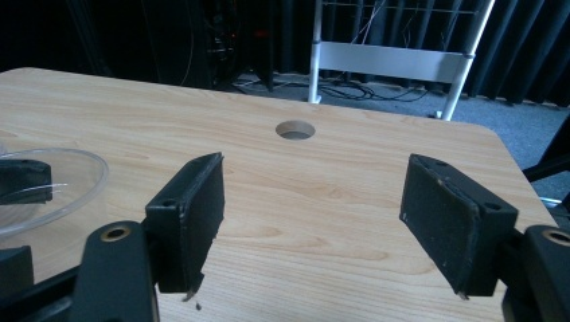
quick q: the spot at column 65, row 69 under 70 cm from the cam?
no

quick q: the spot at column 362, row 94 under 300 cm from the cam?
yes

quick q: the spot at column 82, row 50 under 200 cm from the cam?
yes

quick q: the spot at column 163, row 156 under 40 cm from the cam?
yes

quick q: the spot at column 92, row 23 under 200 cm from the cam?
yes

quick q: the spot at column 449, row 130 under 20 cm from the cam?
no

